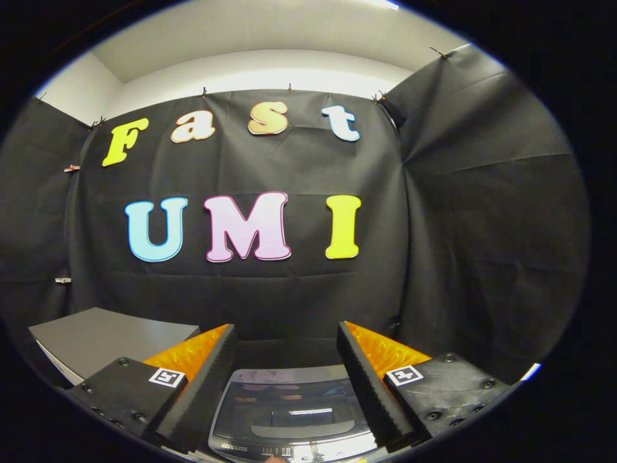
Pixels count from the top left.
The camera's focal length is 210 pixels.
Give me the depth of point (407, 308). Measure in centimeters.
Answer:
89.6
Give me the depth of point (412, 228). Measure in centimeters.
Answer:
93.9
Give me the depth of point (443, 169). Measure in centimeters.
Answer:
74.0
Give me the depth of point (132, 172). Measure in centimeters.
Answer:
71.5
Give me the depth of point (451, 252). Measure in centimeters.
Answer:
72.6
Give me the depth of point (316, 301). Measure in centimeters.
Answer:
86.4
